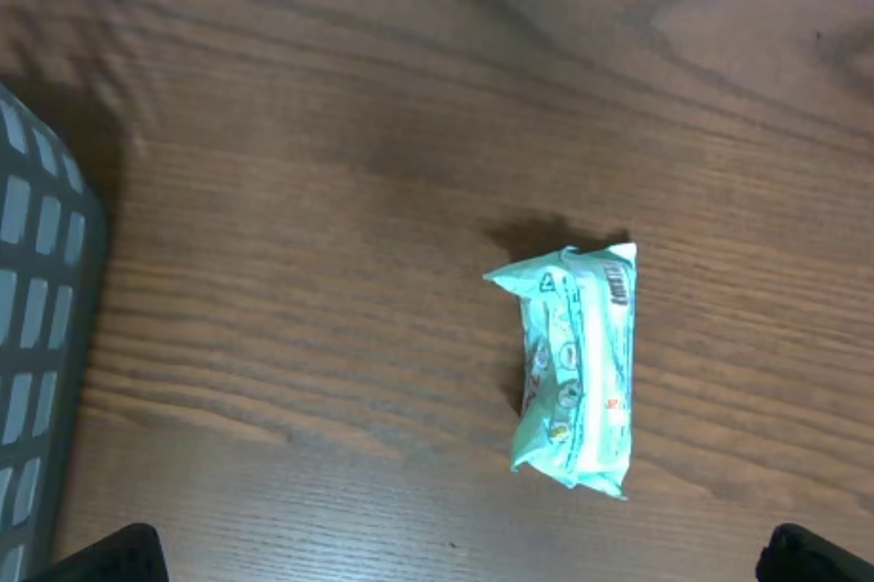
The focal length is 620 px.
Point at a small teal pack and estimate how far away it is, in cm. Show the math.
Pixel: (572, 286)
Edges: (560, 252), (560, 480)
Size in the image = 480 - 252 = 228 px
Real size ≈ 10.6 cm
Depth = focal length × real size / size in the image = 620 × 10.6 / 228 = 28.8 cm
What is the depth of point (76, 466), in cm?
30.4
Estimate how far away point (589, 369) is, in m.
0.280
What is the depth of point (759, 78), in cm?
33.7
